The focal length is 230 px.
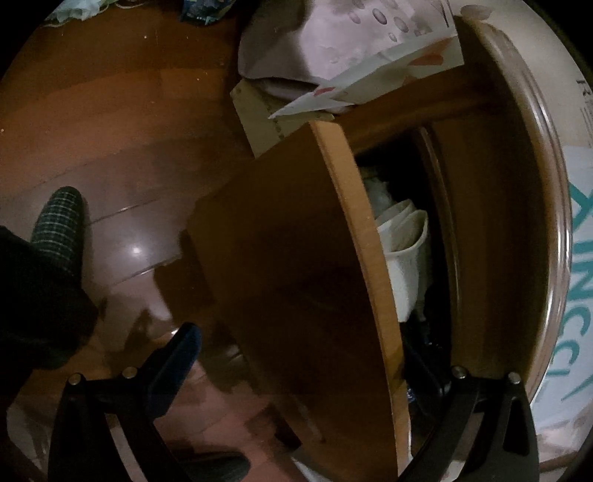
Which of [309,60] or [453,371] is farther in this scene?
[309,60]

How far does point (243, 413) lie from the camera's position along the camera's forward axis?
0.428 meters

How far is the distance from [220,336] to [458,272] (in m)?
0.424

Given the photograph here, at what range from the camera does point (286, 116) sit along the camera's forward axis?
38.9 centimetres

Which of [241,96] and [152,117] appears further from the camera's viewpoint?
[241,96]

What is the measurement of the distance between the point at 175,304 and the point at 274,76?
0.479 m

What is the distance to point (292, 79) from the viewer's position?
32.8 centimetres

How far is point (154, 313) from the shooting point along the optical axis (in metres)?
0.344

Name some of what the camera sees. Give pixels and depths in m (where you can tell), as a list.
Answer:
- glossy wood floor (129, 130): 0.323 m
- plaid slipper (59, 223)

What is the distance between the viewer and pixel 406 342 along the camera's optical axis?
0.272 feet

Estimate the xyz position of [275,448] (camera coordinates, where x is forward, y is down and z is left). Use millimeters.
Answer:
(469, 551, 50)

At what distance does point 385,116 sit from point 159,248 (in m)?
0.399

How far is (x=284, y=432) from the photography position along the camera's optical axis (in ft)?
1.620

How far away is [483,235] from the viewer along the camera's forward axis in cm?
10.8

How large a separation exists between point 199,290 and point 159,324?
0.105 metres

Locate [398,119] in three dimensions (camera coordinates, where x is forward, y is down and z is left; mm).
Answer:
(121, -91, -71)

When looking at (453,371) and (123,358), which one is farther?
(123,358)

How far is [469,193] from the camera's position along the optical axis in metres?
0.106
